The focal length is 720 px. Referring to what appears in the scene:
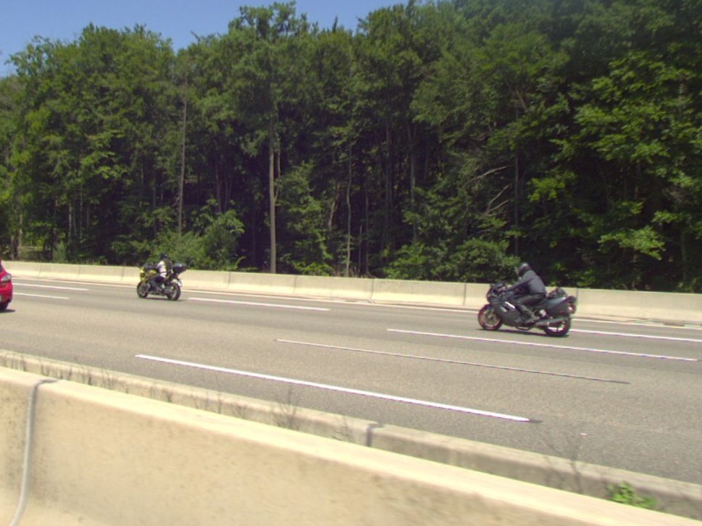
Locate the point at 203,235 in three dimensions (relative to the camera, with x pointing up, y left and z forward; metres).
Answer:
(2.69, 15.17, 72.44)

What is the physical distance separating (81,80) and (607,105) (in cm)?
5321

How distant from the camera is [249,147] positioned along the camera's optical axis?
7034 centimetres

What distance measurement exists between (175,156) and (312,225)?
619 inches

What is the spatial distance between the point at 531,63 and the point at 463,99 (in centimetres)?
483

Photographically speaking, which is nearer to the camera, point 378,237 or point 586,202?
point 586,202

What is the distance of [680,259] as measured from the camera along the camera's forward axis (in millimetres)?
45515

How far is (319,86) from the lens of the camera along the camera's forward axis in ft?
209

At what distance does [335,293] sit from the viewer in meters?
28.0

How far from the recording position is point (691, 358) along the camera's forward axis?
1441 cm

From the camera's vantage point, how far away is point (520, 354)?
13.8 m

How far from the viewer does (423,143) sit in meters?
70.1

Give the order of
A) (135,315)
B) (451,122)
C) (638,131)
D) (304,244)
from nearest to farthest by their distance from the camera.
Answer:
(135,315) → (638,131) → (451,122) → (304,244)

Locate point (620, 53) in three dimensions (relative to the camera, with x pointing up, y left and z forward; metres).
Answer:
(11.45, -14.80, 42.97)

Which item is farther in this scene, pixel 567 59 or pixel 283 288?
pixel 567 59

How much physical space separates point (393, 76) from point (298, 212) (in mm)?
13923

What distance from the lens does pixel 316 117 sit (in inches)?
3012

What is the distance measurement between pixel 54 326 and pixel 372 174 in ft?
192

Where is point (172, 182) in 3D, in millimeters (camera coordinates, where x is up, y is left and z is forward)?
(7738, 17807, 69676)

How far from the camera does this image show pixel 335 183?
68.6 meters

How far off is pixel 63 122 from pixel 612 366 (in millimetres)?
71651

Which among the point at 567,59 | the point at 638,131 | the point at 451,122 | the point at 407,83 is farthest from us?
the point at 407,83

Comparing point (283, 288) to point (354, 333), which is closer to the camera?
point (354, 333)
